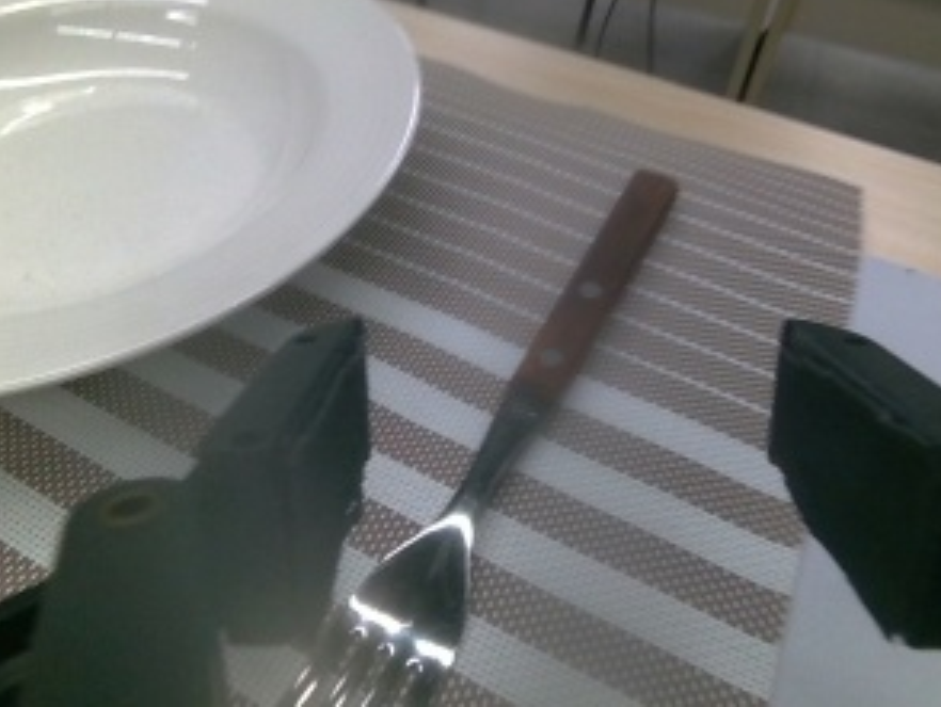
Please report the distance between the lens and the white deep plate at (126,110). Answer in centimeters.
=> Around 24.0 centimeters
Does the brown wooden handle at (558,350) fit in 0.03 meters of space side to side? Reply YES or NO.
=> YES
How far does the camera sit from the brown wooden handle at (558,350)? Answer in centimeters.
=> Around 18.5 centimeters
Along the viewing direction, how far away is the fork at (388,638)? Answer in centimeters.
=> Around 13.8 centimeters
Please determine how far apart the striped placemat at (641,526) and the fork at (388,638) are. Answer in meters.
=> Around 0.059 meters
